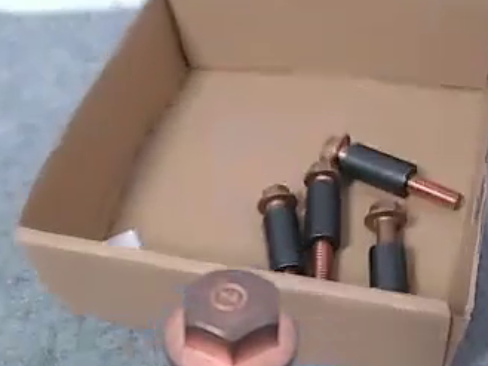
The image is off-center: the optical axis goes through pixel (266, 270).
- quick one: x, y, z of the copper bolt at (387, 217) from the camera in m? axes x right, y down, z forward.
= (0.060, -0.026, 0.325)
